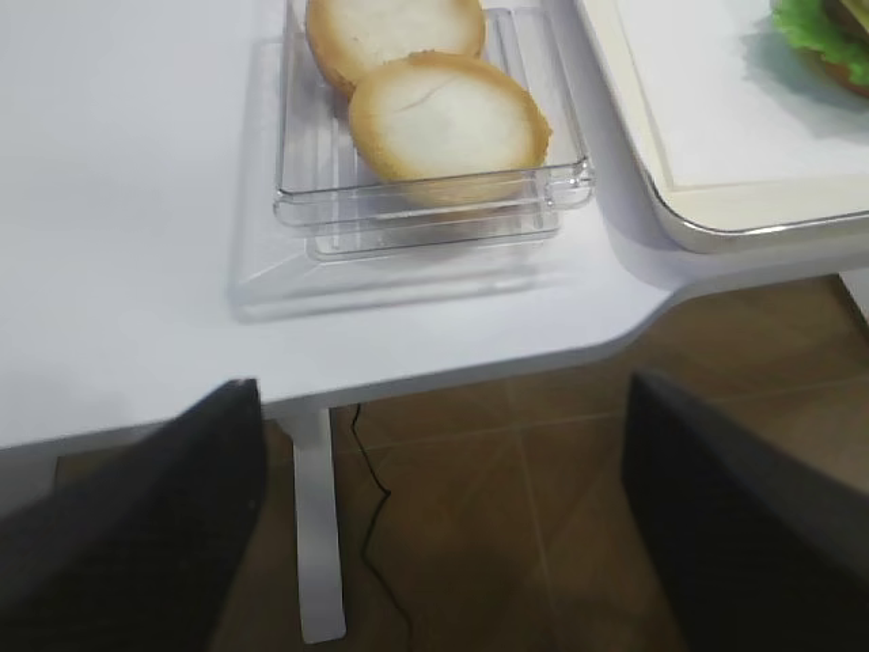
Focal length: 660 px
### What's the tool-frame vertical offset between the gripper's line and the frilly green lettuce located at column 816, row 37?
Up by 68 mm

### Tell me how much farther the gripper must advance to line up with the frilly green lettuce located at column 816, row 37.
~270 mm

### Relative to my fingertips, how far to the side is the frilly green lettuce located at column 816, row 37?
Right by 200 mm

